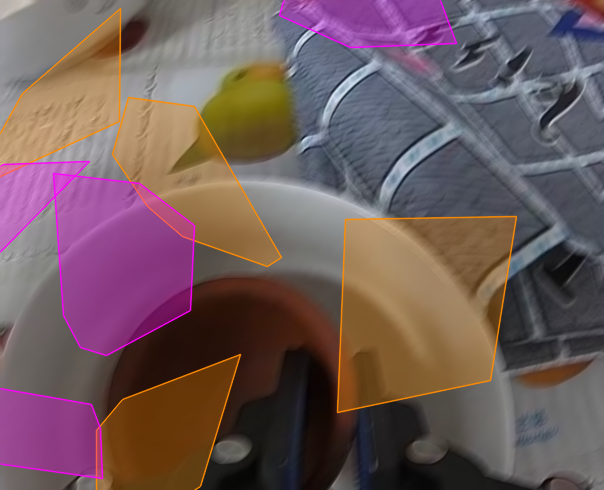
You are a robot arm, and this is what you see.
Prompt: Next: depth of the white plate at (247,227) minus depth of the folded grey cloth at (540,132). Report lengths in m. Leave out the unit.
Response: -0.044

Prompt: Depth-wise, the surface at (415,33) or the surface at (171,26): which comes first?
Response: surface at (415,33)

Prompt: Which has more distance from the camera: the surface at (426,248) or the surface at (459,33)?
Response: surface at (459,33)

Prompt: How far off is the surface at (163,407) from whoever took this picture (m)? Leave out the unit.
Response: 0.124

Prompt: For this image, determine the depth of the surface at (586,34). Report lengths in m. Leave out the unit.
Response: 0.173

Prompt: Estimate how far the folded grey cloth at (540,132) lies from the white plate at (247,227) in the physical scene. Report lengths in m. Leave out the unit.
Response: 0.128

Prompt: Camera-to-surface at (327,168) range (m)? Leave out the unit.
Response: 0.161

